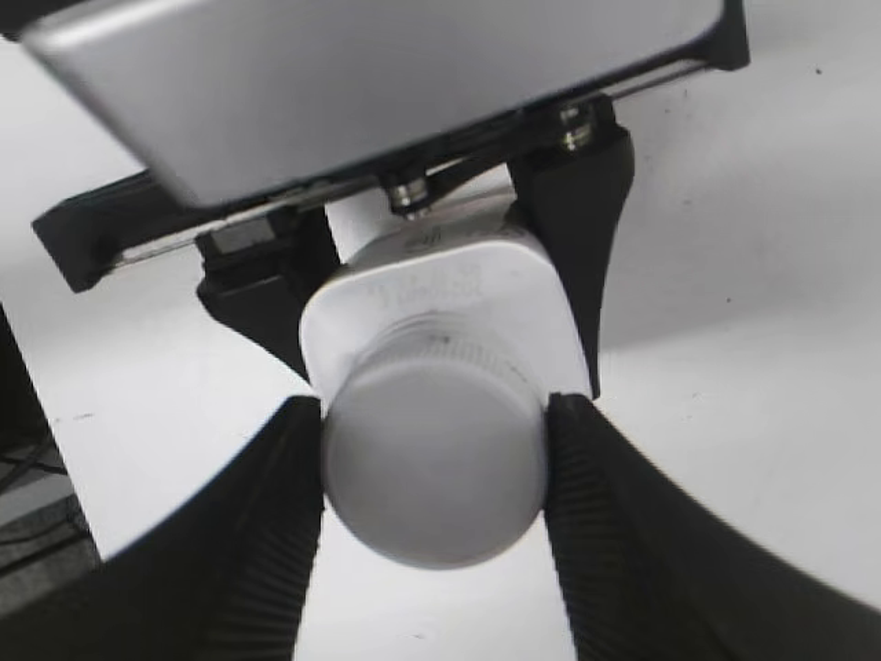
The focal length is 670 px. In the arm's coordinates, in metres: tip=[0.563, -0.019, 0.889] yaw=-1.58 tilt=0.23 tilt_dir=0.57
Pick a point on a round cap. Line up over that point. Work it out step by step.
Round cap: pixel (434, 470)
Where the gripper would land: (437, 447)
Gap right in the picture ≈ 0.000 m
Gap up in the picture ≈ 0.000 m
Picture right, in the arm's axes = (cos(yaw), sin(yaw)) = (cos(-1.58), sin(-1.58)) = (-0.009, -1.000)
Picture up, in the arm's axes = (-sin(yaw), cos(yaw)) = (1.000, -0.009)
Move = gap right × picture right + gap up × picture up = 0.000 × (-0.009, -1.000) + 0.000 × (1.000, -0.009) = (0.000, 0.000) m
New position = tip + move = (0.563, -0.019) + (0.000, 0.000) = (0.563, -0.019) m
Length of the move = √(0.000² + 0.000²) = 0.000 m
Lined up before moving (within 0.02 m)? 0.000 < 0.02, so yes
